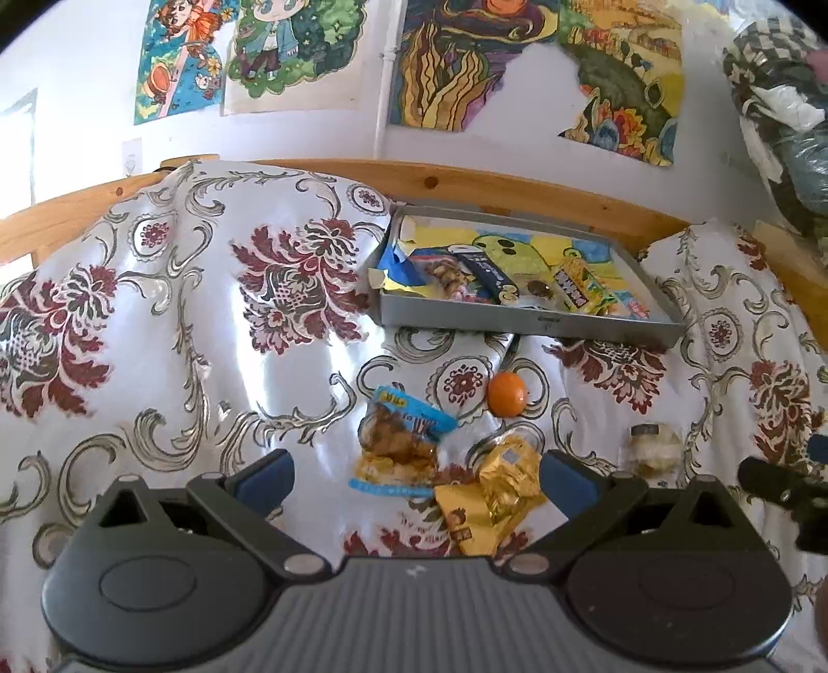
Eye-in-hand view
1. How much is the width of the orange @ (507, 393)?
Best guess: 33 mm.
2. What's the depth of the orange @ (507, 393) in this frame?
I'd estimate 299 mm.
